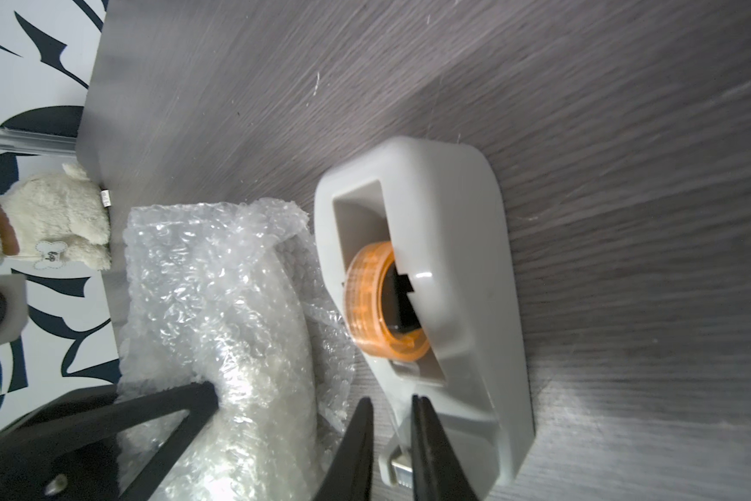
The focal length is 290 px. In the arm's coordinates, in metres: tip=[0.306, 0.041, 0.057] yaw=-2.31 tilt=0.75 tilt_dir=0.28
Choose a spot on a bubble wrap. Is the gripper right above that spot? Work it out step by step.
Bubble wrap: at (234, 314)
Spot straight below the gripper: (421, 393)
Offset right in the picture: about -0.108 m
Offset up in the picture: about 0.010 m
Picture right, in the arm's axes = (cos(yaw), sin(yaw)) = (cos(-2.31), sin(-2.31)) = (-0.674, -0.739)
Picture up, in the arm's axes = (-sin(yaw), cos(yaw)) = (0.739, -0.674)
Move = offset right * picture right + offset up * picture up = -0.108 * (-0.674, -0.739) + 0.010 * (0.739, -0.674) = (0.080, 0.073) m
New position = tip + move = (0.306, 0.041) + (0.080, 0.073) = (0.386, 0.114) m
Length of the move = sqrt(0.080^2 + 0.073^2) = 0.108 m
Lined up (within 0.02 m)? 0.108 >= 0.02, so no
